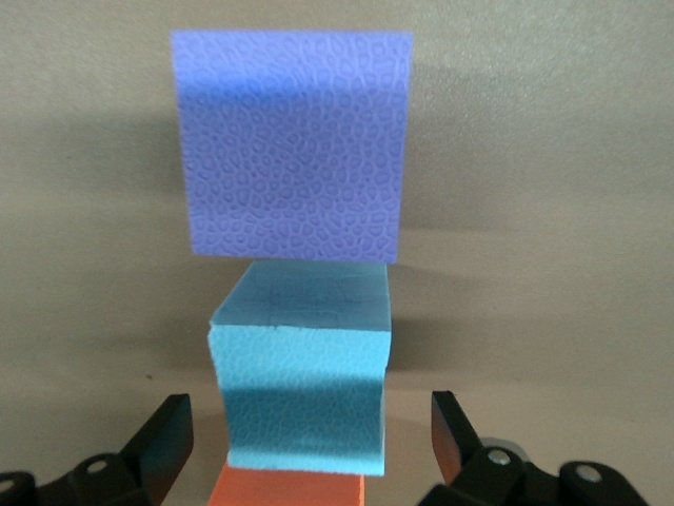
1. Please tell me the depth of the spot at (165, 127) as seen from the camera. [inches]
7in
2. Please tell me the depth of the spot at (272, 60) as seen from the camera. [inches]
4in
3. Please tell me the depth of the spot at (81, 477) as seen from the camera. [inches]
4in
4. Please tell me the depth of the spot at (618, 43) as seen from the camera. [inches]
6in
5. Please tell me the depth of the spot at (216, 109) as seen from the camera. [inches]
4in
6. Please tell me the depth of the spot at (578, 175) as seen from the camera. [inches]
7in
